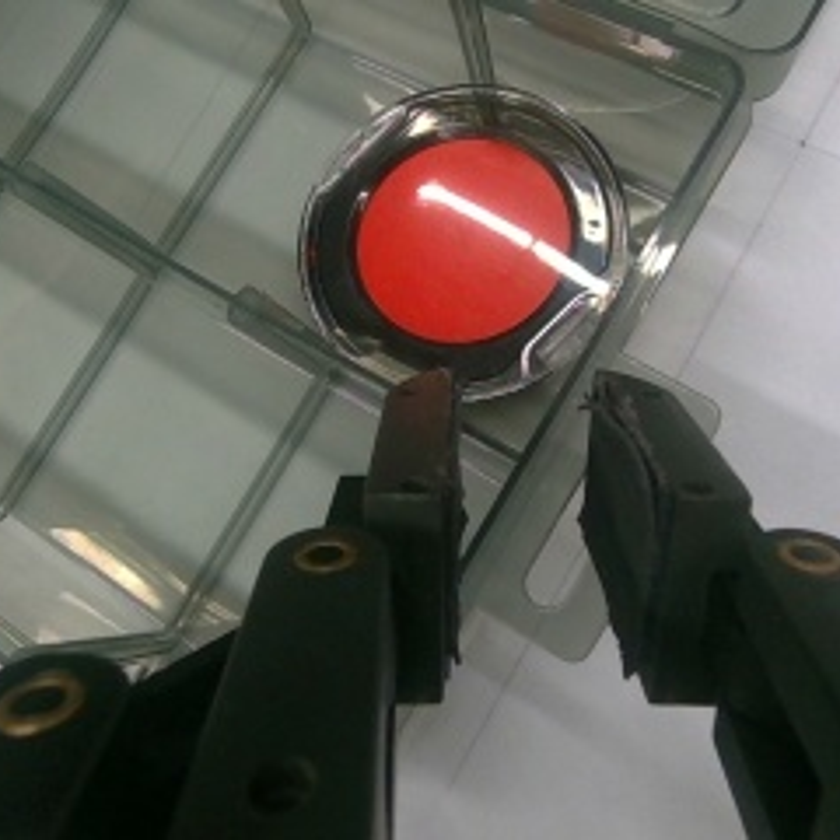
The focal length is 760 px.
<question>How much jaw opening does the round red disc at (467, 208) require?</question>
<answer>About 3.9 centimeters.</answer>
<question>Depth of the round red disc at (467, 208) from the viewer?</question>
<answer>About 13.9 centimeters.</answer>
